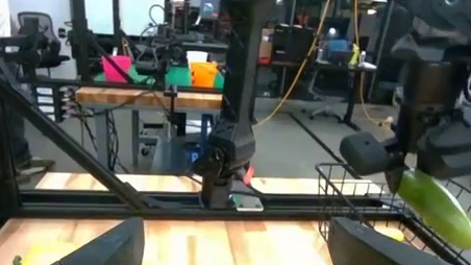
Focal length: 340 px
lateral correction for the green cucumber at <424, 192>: right
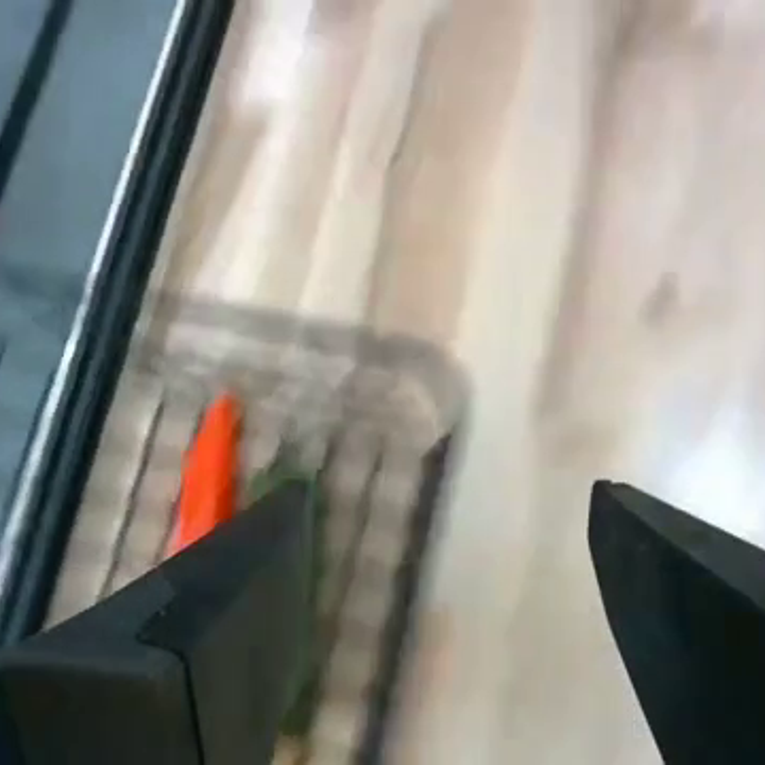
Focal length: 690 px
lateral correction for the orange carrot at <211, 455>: left
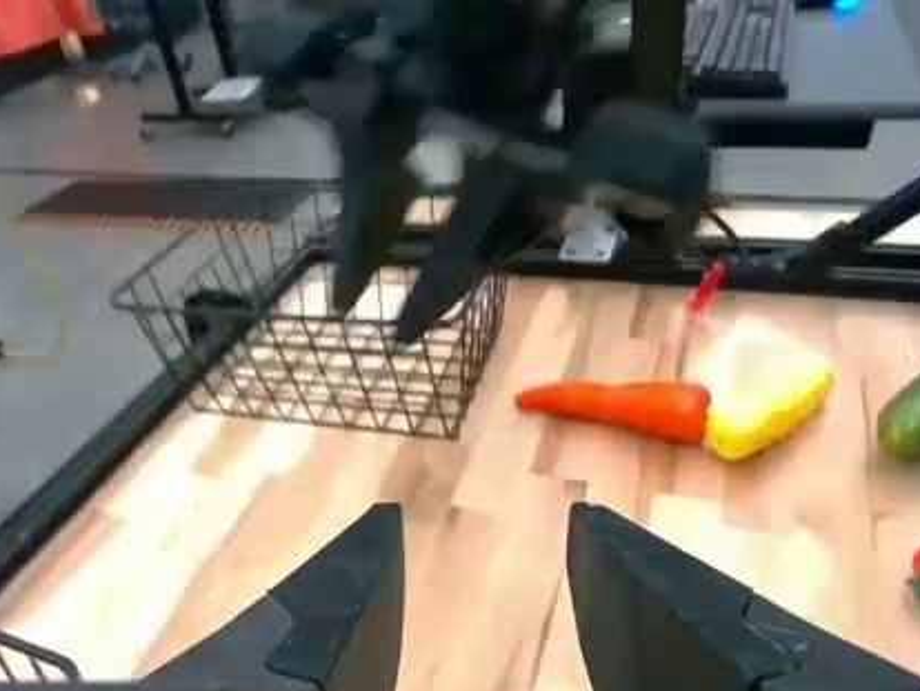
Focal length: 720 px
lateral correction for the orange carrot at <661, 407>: right
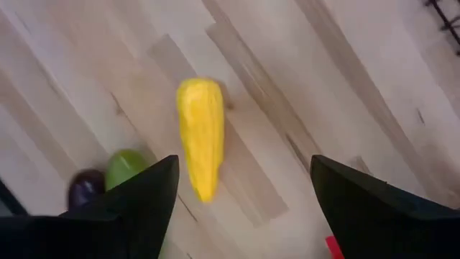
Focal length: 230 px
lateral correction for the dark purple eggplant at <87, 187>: left
